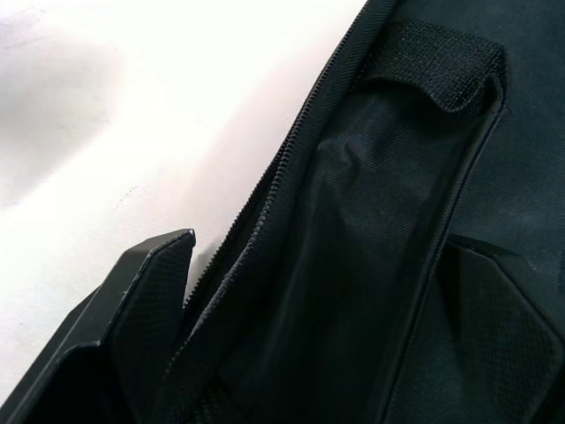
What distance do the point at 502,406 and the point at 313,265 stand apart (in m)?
0.050

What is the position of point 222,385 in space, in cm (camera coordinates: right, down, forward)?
(-1.5, 4.5, 8.8)

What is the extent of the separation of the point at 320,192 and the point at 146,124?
8.0cm

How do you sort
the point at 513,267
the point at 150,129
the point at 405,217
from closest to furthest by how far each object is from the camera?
the point at 513,267
the point at 405,217
the point at 150,129

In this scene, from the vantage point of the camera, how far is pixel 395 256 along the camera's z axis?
3.73 inches

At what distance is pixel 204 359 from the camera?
3.39 inches

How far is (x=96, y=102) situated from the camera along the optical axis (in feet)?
0.459

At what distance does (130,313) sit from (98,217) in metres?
0.068

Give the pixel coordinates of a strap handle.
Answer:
(442,63)

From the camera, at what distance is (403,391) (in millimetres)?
84

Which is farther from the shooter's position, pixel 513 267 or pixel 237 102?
pixel 237 102

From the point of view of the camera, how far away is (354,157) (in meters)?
0.102

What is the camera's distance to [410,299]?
0.088 metres

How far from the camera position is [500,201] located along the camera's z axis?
10.1cm

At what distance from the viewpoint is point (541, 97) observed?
0.108 metres

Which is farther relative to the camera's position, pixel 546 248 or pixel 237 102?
pixel 237 102

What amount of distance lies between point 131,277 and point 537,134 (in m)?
0.121

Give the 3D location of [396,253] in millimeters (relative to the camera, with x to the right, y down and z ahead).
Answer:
(32, 12, 95)
